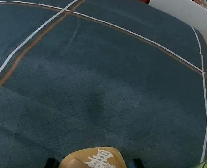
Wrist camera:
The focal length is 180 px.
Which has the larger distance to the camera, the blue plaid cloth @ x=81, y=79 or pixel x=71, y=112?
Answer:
Of the pair the blue plaid cloth @ x=81, y=79 and pixel x=71, y=112, the one farther out is the blue plaid cloth @ x=81, y=79.
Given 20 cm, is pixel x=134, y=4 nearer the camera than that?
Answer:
nope
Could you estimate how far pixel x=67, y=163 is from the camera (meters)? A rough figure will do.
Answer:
Pixel x=67, y=163 is at a depth of 0.10 m.
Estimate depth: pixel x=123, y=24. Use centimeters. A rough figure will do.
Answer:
The distance between the lens and pixel x=123, y=24 is 24 cm.
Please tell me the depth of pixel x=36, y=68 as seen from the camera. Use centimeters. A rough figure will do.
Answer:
The camera is separated from pixel x=36, y=68 by 15 cm.
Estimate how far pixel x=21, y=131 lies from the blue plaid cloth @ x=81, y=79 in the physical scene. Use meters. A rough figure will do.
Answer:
Measured in 3D, the distance from the blue plaid cloth @ x=81, y=79 to pixel x=21, y=131 is 0.07 m.
